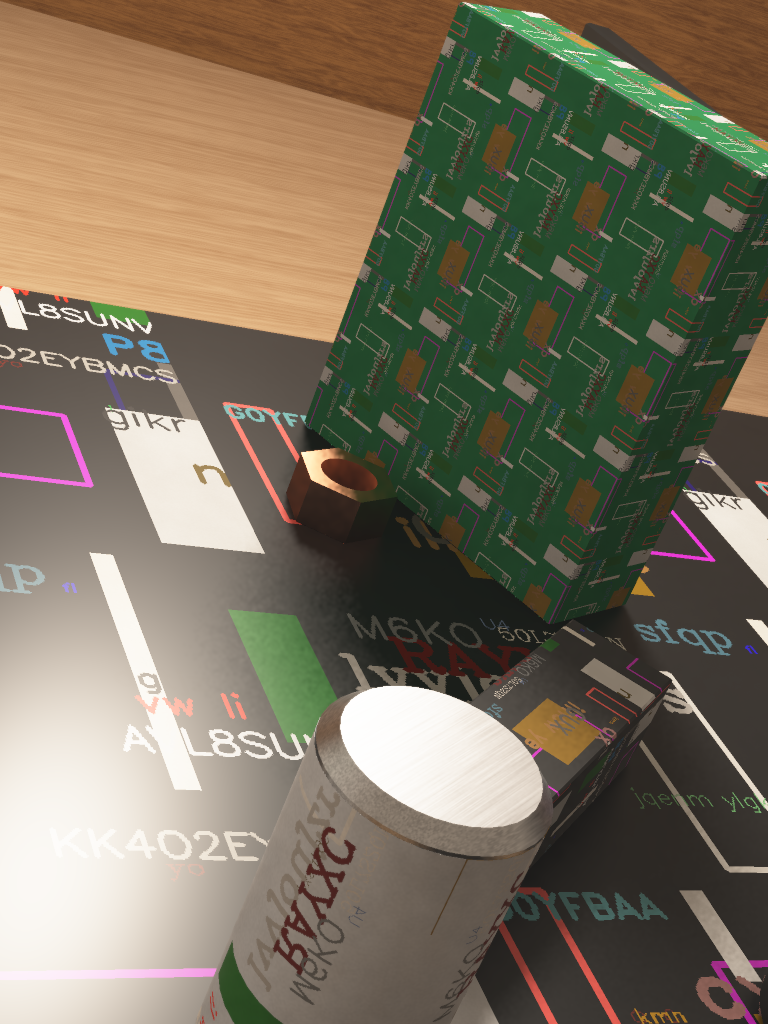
The nut at column 341, row 495 is less than 40 cm from camera, true?
A: No B: Yes
Answer:
A
How far away does the box at column 551, row 308 sit from the point where this was shot?
A: 147.4 cm B: 69.0 cm C: 314.8 cm
Answer:
B
Camera-to-pixel column 331, row 467 range?
A: 38.4 cm B: 138.2 cm C: 72.8 cm
Answer:
C
Depth of pixel column 249, row 786 from the viewer?
A: 95.0 cm B: 32.0 cm C: 18.6 cm D: 55.1 cm
Answer:
D
does the camera sit more than 140 cm from pixel column 688, row 414
A: No B: Yes
Answer:
A
